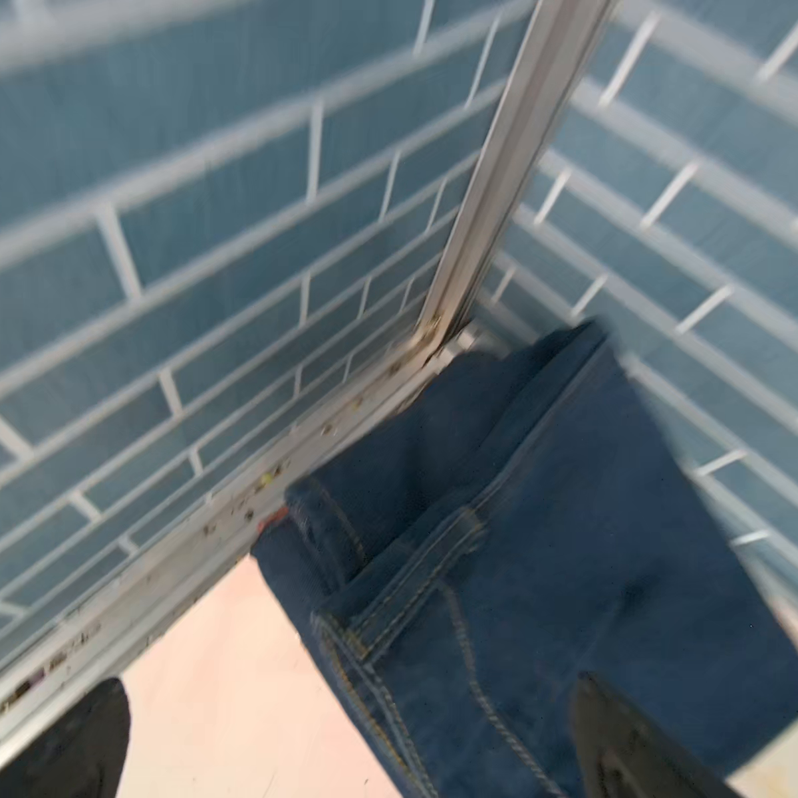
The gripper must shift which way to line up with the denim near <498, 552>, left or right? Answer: right
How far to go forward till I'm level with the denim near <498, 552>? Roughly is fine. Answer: approximately 8 cm
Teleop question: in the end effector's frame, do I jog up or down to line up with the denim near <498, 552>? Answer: down
